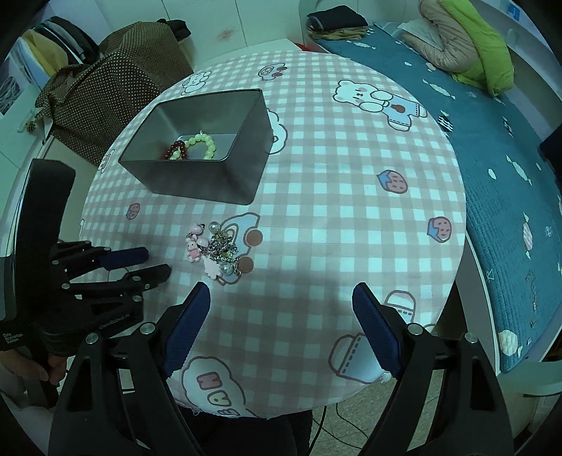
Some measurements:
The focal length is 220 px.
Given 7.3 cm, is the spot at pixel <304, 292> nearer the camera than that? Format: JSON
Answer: {"estimate": false}
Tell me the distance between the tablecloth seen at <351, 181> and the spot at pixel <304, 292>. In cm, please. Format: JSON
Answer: {"estimate_cm": 11.1}
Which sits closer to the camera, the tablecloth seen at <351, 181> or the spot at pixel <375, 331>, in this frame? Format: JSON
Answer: {"estimate": "spot at pixel <375, 331>"}
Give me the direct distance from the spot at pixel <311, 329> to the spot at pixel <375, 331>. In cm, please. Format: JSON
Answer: {"estimate_cm": 8.2}
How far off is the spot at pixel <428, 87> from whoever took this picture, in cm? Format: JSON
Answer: {"estimate_cm": 62.3}
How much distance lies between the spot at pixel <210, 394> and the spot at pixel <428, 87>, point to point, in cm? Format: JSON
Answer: {"estimate_cm": 114.0}
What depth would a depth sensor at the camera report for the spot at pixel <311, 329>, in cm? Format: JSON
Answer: {"estimate_cm": 15.5}
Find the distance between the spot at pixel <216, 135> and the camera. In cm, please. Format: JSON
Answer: {"estimate_cm": 24.7}
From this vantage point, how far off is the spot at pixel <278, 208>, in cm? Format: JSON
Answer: {"estimate_cm": 19.8}
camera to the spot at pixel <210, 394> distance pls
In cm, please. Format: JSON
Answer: {"estimate_cm": 14.1}
